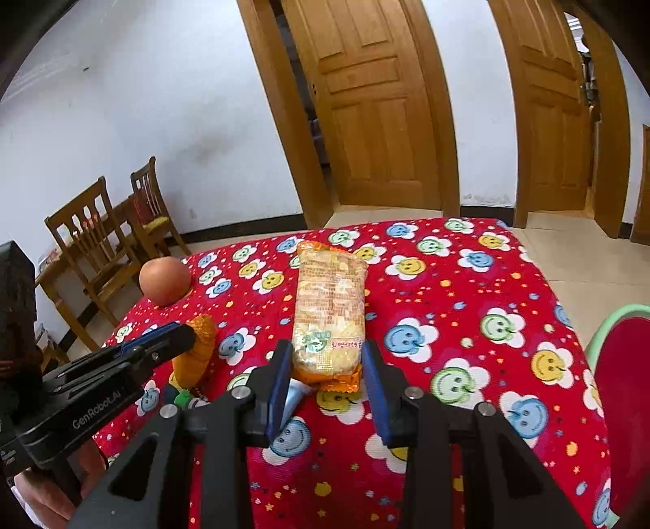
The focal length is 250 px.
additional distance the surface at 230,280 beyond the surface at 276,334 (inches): 3.6
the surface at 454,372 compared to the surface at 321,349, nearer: surface at 321,349
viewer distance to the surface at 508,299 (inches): 6.6
